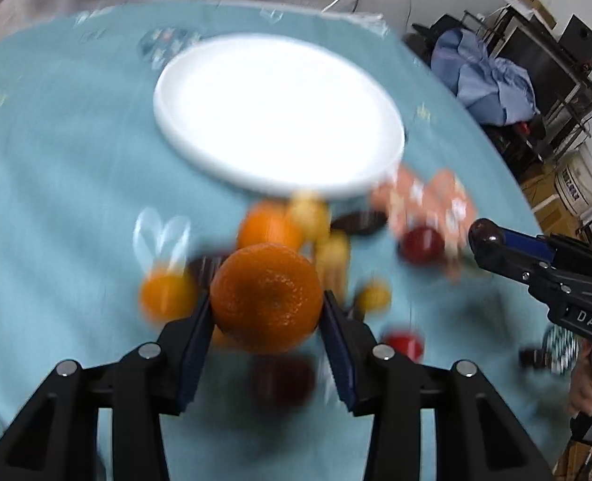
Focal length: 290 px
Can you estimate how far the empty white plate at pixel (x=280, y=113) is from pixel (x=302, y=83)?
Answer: 0.072 m or so.
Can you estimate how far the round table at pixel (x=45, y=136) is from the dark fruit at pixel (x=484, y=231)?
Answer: 0.390 m or so.
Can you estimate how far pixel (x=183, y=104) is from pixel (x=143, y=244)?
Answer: 0.147 m or so.
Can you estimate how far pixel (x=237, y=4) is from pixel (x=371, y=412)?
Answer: 0.616 m or so.
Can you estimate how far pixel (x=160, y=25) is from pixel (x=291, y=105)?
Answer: 0.266 m or so.
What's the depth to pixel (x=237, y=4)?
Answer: Around 0.409 m.
